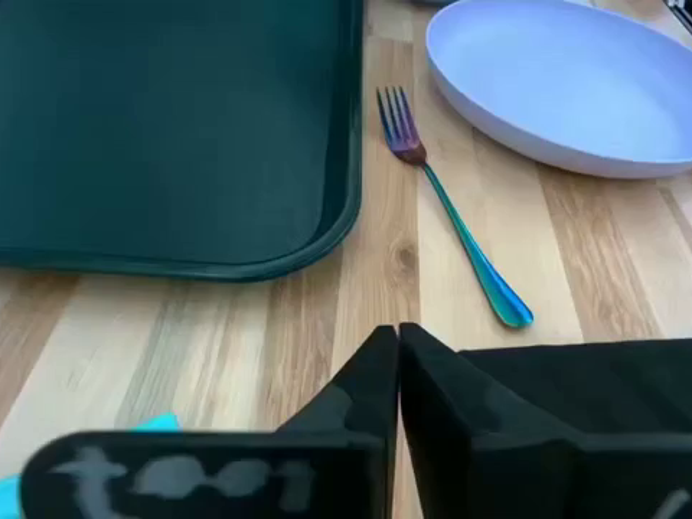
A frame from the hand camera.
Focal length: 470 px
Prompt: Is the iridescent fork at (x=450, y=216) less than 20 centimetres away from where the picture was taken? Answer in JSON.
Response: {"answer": false}

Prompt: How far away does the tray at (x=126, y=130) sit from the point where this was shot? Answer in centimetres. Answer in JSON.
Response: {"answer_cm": 31.0}

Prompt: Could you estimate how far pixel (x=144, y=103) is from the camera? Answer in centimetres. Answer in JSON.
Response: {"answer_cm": 33.1}

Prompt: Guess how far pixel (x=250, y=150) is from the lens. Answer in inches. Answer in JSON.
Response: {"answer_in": 12.1}

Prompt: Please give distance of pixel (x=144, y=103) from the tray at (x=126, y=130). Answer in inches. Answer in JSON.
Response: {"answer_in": 1.3}

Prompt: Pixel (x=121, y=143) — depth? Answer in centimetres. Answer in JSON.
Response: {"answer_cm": 30.2}

